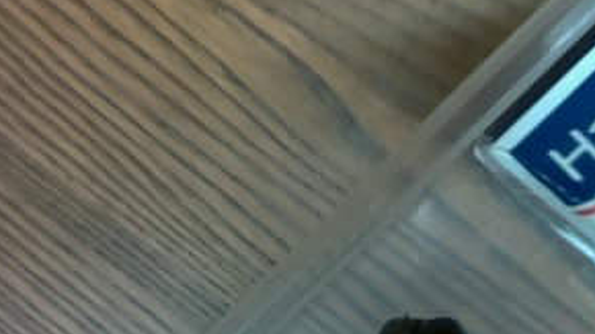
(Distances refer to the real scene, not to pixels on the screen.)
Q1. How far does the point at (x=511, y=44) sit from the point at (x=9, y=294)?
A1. 0.157 meters.

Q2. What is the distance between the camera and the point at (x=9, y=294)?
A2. 0.207 meters.

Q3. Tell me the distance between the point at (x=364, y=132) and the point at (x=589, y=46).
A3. 0.071 meters.

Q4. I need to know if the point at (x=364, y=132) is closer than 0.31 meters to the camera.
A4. Yes.

